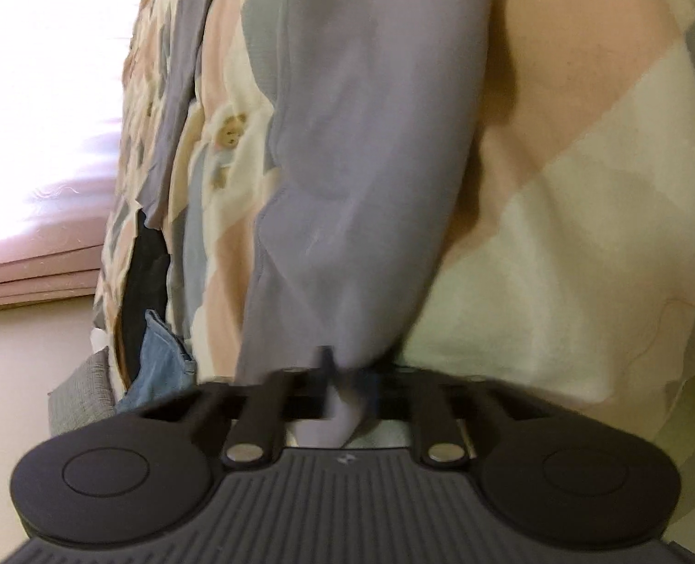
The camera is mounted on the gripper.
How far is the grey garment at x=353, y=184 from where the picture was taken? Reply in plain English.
In camera coordinates, the grey garment at x=353, y=184 has a depth of 123mm.

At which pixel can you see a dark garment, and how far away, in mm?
x=144, y=290, 452mm

